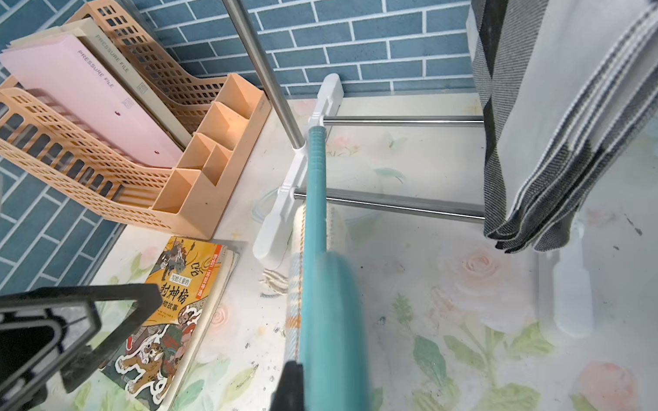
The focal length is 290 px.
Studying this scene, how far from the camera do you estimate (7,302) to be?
0.104m

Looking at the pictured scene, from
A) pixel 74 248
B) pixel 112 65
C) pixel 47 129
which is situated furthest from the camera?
pixel 74 248

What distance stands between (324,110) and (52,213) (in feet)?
1.877

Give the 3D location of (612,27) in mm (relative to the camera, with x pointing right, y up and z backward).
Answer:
(132, 79, -150)

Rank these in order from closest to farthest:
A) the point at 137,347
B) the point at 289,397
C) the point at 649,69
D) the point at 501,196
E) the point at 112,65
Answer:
the point at 289,397 → the point at 649,69 → the point at 501,196 → the point at 112,65 → the point at 137,347

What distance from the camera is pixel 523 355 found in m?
0.339

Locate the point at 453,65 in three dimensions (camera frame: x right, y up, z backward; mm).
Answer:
(222, 236, -553)

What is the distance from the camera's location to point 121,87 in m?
0.408

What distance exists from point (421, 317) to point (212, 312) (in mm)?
303

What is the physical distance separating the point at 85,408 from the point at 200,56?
2.248ft

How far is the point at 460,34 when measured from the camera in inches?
20.02

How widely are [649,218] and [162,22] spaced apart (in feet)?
2.923

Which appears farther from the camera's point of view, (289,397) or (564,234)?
(564,234)

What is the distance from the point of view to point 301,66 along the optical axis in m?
0.634

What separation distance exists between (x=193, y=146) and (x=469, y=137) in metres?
0.482

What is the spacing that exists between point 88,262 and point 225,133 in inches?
16.03

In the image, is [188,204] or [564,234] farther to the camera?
[188,204]

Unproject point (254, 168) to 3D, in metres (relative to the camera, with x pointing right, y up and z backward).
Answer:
(-0.153, 0.069, -0.584)

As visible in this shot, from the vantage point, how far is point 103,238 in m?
0.628

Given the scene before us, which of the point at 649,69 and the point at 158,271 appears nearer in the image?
the point at 649,69

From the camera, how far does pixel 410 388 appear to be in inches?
13.57

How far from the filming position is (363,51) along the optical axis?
1.879 feet

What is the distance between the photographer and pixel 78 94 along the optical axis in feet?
1.411
